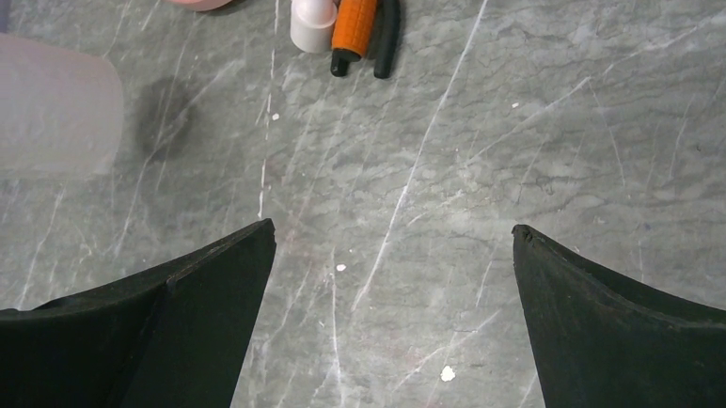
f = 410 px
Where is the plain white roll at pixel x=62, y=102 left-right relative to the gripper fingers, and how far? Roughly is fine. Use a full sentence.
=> The lateral shift required before the jaws line up with the plain white roll at pixel x=62, y=102 is 248 millimetres left.
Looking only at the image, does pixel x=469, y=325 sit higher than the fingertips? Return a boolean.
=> False.
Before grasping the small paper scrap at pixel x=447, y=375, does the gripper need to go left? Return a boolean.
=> False
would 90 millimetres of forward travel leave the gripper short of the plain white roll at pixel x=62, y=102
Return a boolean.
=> True
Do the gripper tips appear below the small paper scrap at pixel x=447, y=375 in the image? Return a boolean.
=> False.
